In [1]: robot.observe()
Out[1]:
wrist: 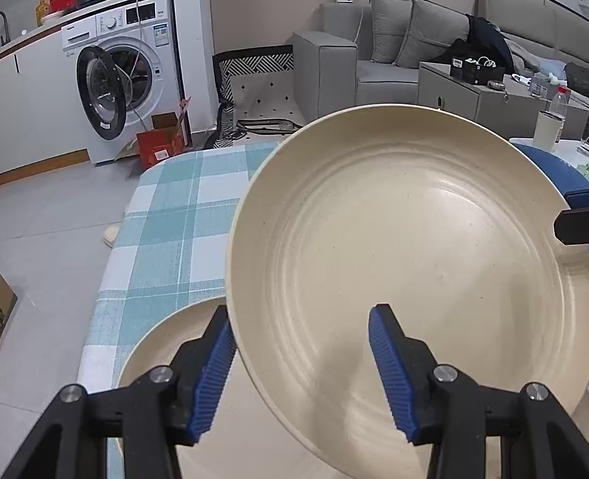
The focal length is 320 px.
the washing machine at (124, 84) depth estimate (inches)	46
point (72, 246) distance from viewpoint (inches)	42
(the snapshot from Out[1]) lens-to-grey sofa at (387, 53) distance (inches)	65
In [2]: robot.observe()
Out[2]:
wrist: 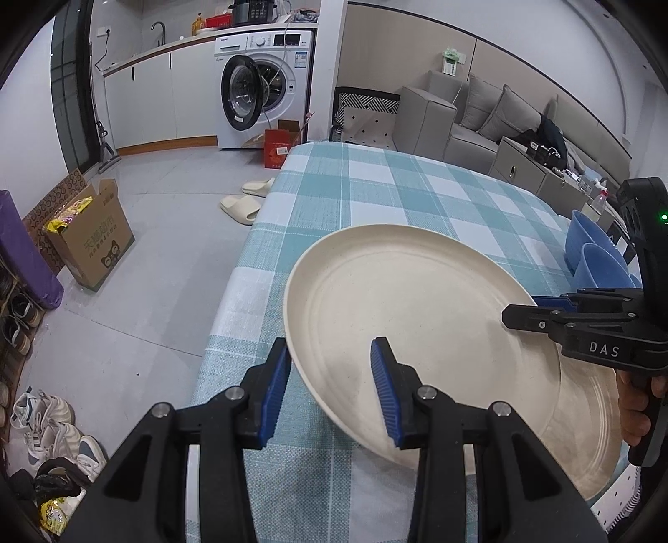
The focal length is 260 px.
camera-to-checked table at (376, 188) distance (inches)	15
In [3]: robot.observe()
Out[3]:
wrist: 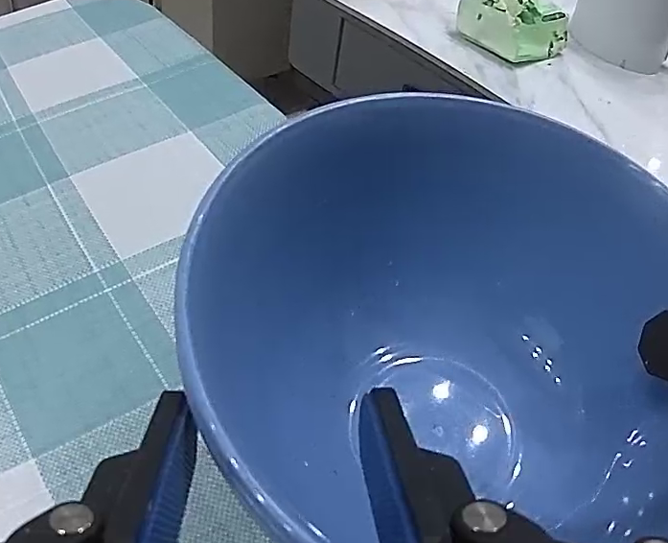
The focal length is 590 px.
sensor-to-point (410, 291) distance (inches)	8
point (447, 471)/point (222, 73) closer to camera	point (447, 471)
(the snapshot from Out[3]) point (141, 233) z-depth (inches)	11
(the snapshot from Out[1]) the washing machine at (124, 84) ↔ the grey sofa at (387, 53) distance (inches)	58
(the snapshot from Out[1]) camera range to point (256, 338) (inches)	5
